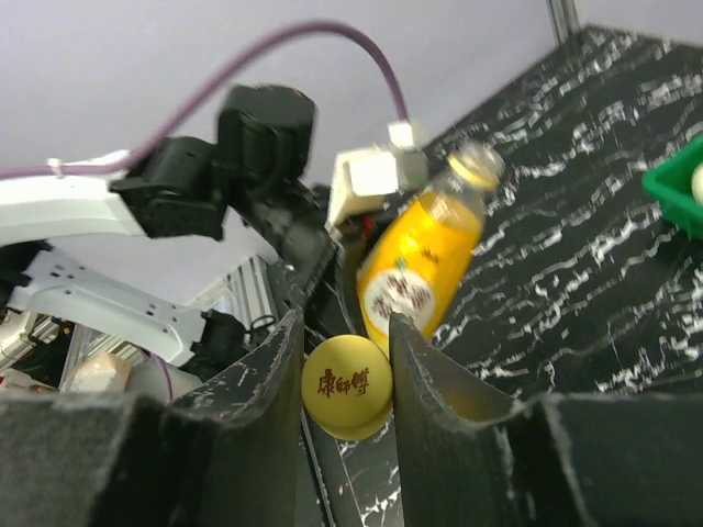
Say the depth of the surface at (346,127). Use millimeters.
777 mm.
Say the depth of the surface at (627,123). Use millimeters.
578 mm.
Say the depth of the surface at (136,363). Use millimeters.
871 mm.
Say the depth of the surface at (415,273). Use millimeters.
274 mm.
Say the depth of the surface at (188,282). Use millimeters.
877 mm.
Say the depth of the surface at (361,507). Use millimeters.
464 mm.
